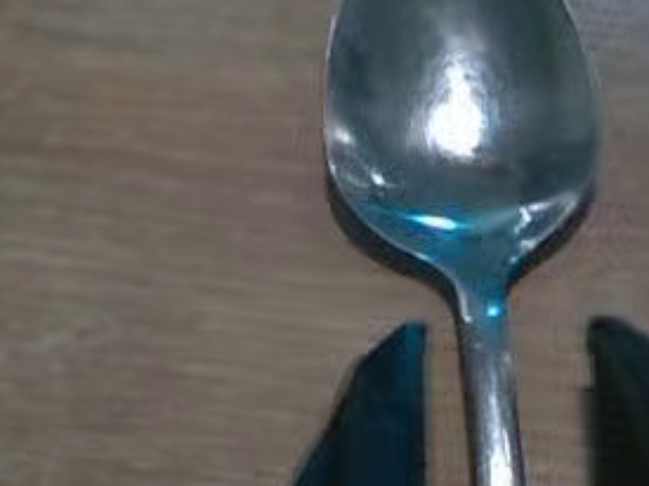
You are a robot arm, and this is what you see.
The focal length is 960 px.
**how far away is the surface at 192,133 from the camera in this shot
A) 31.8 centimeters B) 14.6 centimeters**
B

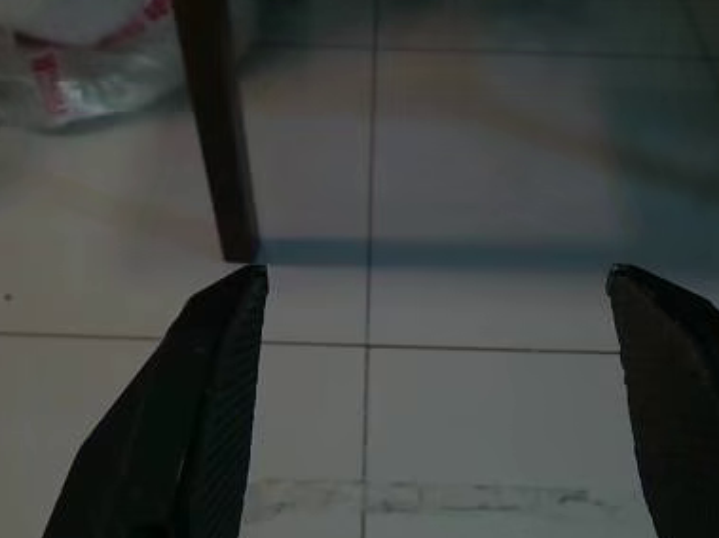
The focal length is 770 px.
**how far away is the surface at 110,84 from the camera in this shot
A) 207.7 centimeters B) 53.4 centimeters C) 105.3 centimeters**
C

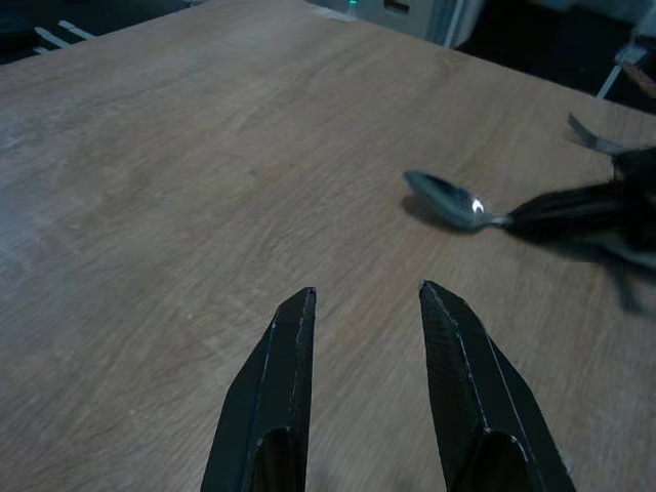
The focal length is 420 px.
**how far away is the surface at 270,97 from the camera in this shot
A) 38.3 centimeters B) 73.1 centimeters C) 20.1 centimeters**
A

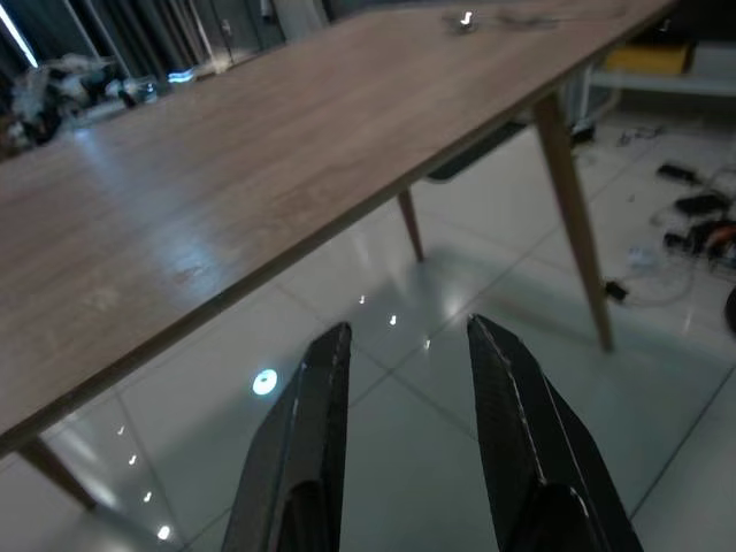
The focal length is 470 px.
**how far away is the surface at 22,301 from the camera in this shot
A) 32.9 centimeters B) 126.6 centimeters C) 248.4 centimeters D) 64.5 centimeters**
A

